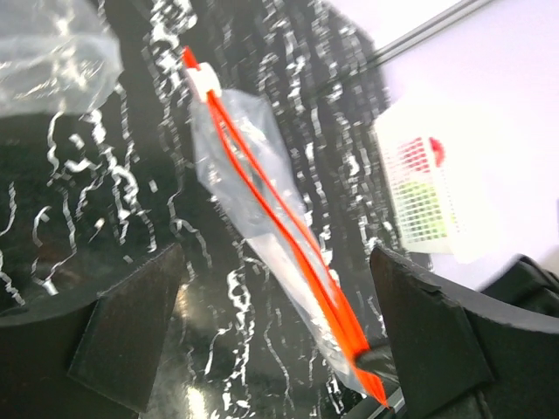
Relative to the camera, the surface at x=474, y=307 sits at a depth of 8.5 cm.
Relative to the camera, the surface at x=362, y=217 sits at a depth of 57.8 cm.
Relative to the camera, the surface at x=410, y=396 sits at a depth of 9.7 cm.
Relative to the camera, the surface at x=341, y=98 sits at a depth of 63.4 cm.
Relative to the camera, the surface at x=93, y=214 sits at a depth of 26.4 cm.
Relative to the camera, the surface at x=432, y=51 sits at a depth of 82.3 cm.
